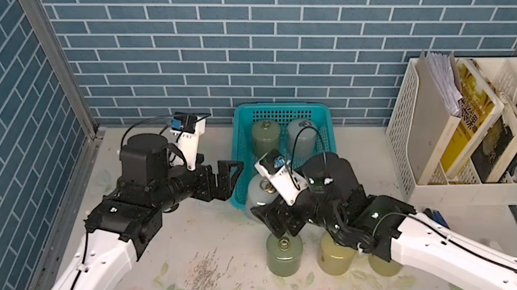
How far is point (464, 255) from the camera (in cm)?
50.4
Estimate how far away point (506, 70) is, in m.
1.02
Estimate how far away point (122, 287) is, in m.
0.92
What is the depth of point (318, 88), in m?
1.16
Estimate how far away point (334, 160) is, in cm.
60.4
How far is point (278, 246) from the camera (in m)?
0.88
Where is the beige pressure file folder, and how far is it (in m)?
(434, 123), 0.844 m
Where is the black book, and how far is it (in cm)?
(496, 151), 100.3 cm
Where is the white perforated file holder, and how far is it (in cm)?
(460, 129), 101.6 cm
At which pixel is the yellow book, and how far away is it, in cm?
(480, 104), 94.5 cm
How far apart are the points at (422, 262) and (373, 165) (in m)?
0.62
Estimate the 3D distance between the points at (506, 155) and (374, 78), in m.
0.38
